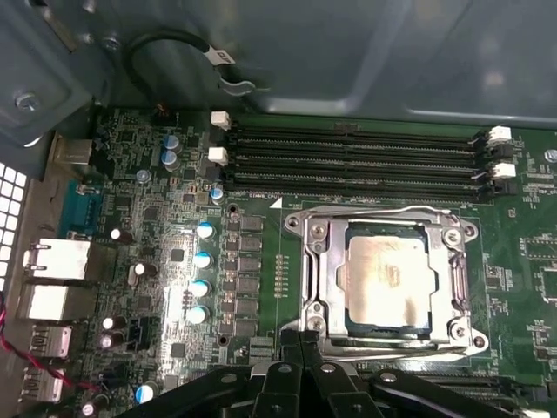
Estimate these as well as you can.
[INFO] camera-to-surface at (497, 57) distance: 14.7 cm
[INFO] the surface at (493, 300) depth from viewpoint: 17.6 cm
[INFO] depth of the surface at (92, 322): 16.8 cm
[INFO] depth at the surface at (329, 155): 18.8 cm
[INFO] real distance the surface at (493, 300) to the surface at (502, 369): 3.3 cm
[INFO] 3D dist the surface at (329, 155) to the surface at (92, 322): 14.8 cm
